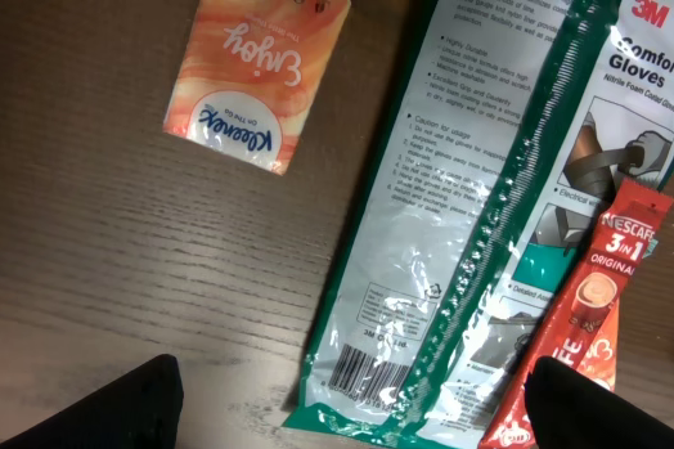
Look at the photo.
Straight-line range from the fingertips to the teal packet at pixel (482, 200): 119mm.
